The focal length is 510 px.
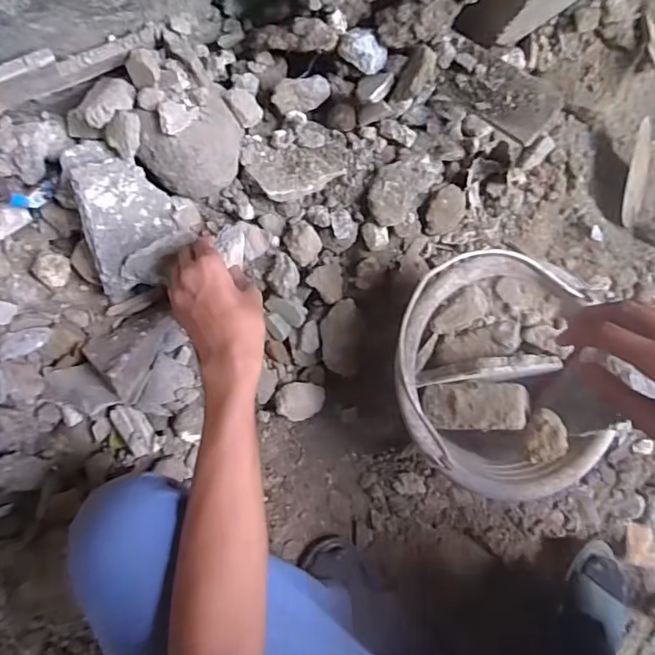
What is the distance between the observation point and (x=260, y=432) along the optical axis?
647 mm

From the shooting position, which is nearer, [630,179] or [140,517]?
[140,517]

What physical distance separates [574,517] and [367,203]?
0.489 metres

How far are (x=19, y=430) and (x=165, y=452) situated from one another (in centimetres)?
16.1

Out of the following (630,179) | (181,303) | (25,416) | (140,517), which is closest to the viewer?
(140,517)

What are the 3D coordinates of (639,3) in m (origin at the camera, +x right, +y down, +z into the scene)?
(0.344, -0.358, 0.563)

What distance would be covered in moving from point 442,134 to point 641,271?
316 millimetres

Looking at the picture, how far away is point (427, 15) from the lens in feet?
1.647

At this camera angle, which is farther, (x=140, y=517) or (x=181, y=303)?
(x=181, y=303)

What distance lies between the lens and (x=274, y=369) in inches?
24.21

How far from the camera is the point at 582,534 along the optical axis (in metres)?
0.714

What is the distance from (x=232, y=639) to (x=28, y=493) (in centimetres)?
34.0

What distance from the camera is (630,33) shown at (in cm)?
57.9

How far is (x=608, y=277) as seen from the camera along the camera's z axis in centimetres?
64.6

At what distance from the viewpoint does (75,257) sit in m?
0.547

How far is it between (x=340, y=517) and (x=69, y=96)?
598 millimetres

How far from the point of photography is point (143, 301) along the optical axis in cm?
56.5

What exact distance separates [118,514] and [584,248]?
613mm

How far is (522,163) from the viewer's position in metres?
0.643

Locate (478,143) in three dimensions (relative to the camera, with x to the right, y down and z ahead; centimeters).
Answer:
(18.4, -22.5, 62.0)

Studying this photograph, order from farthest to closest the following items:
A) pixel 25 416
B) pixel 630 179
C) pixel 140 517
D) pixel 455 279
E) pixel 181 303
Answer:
pixel 630 179 → pixel 25 416 → pixel 455 279 → pixel 181 303 → pixel 140 517

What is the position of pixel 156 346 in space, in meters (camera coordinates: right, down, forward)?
(-0.197, 0.022, 0.579)
